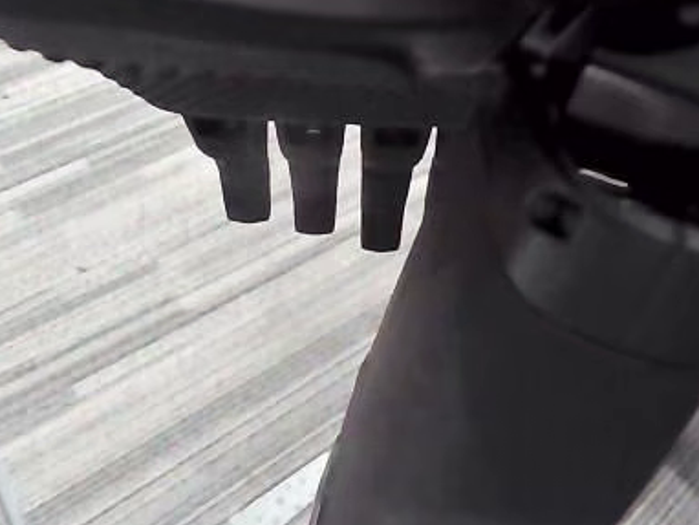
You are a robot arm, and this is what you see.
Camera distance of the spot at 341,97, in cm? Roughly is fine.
About 7 cm.

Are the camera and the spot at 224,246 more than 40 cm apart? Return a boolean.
True

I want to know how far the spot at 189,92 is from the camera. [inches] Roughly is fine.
About 3 in.

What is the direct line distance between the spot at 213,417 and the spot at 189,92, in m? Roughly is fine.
About 0.60 m.

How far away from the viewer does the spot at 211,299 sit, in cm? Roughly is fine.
About 71 cm.

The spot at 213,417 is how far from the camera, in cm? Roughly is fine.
About 62 cm.

